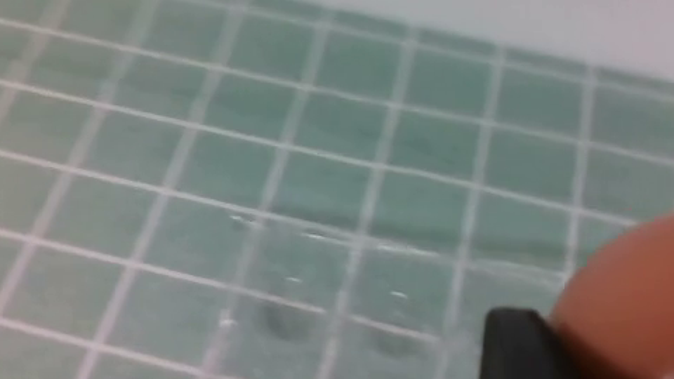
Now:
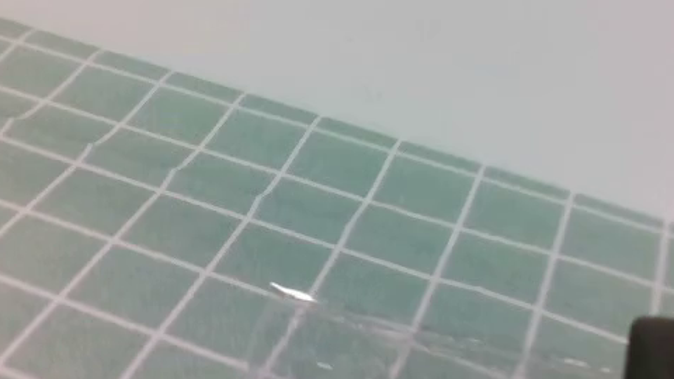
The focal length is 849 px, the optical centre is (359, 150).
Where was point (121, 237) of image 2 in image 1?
[78, 164]
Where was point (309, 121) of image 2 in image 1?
[243, 1]
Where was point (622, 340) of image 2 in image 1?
[555, 208]
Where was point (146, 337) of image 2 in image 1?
[122, 268]
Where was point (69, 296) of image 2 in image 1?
[44, 236]
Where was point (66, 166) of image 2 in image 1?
[9, 90]
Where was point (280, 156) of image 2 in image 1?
[219, 49]
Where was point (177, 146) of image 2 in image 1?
[115, 51]
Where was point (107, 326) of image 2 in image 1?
[86, 262]
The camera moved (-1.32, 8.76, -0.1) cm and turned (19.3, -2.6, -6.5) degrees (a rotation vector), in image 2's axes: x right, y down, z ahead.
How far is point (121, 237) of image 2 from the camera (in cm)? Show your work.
Match in image 1: (78, 164)
Lens distortion: small
Without the rotation = (78, 164) rotated by (-19.3, 2.6, 6.5) degrees = (89, 428)
Disparity in y = 428 - 237 = 191 px
Pixels from centre = 428 - 150 = 278 px
Depth = (focal length * move down - pixels from centre * move ahead) / disparity = (849 * 8.76 - 278 * (-0.1)) / 191 = (7437.24 - (-27.8)) / 191 = 7465.04 / 191 = 39.1 cm
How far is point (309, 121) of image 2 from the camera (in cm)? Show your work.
Match in image 1: (243, 1)
Lens distortion: small
Without the rotation = (243, 1) rotated by (-19.3, 2.6, 6.5) degrees = (284, 279)
Disparity in y = 279 - 121 = 158 px
Pixels from centre = 279 - 150 = 129 px
Depth = (focal length * move down - pixels from centre * move ahead) / disparity = (849 * 8.76 - 129 * (-0.1)) / 158 = (7437.24 - (-12.9)) / 158 = 7450.14 / 158 = 47.2 cm
